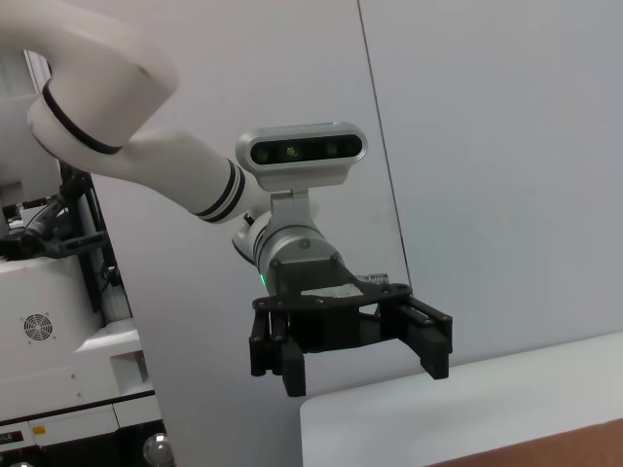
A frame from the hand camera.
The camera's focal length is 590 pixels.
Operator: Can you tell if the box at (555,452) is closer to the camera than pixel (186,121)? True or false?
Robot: true
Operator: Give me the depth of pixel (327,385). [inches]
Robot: 34.5 inches
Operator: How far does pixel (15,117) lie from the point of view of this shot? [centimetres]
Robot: 150.9 centimetres
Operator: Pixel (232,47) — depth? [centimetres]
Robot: 77.8 centimetres
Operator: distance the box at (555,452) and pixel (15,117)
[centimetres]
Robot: 146.3 centimetres
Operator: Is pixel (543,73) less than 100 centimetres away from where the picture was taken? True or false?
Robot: true
